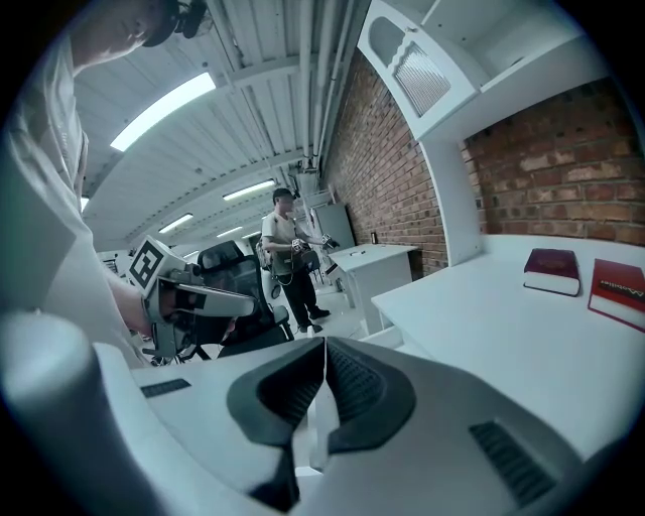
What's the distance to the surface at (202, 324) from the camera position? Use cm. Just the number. 16.4
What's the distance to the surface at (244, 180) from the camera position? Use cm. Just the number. 281.8
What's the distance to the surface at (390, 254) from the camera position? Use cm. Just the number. 107.4
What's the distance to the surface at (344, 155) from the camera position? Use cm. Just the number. 187.8
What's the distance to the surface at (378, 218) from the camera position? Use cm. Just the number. 157.8
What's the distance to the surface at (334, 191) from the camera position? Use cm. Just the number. 292.6
